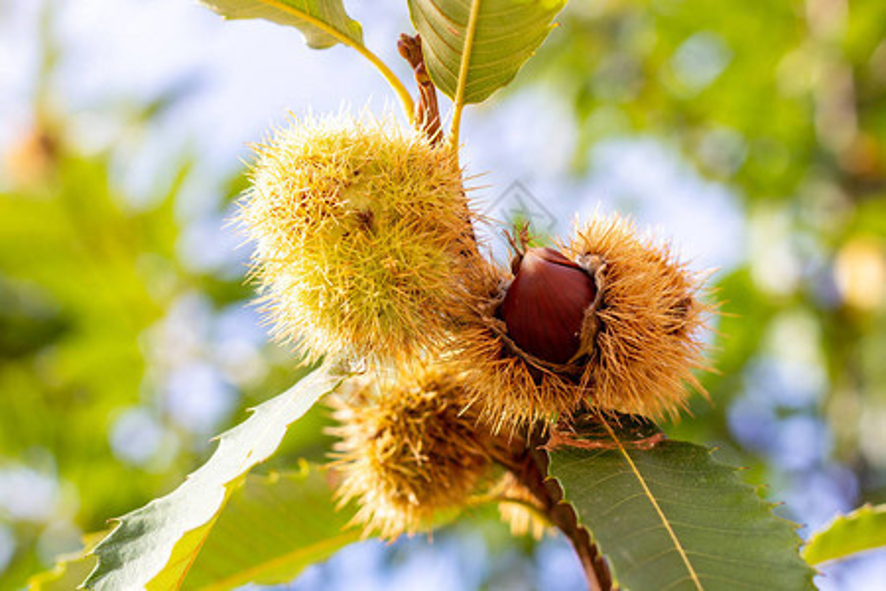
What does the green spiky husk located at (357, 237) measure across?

2.4 inches

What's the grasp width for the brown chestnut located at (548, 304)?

1.1 inches

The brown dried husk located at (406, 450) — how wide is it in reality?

1.9 inches

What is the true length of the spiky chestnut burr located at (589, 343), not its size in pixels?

2.4 inches

